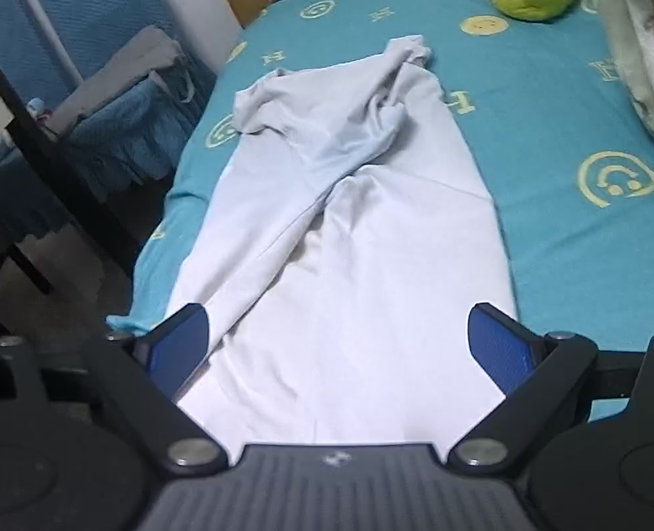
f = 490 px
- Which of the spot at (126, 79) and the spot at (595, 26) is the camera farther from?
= spot at (126, 79)
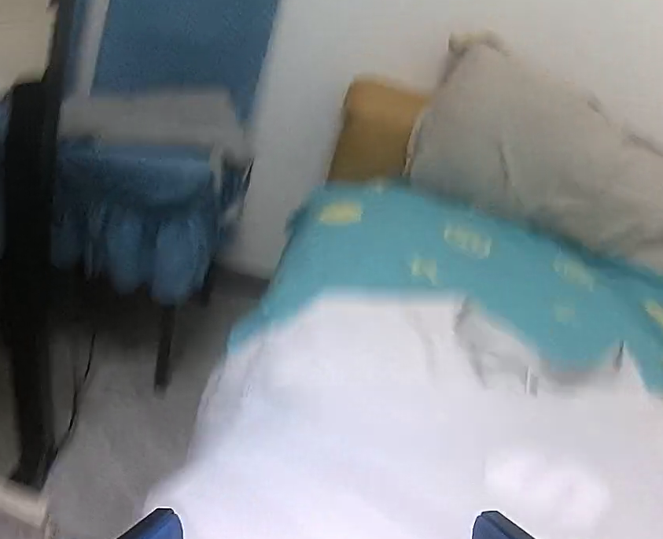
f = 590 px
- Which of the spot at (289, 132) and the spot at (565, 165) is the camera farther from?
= spot at (289, 132)
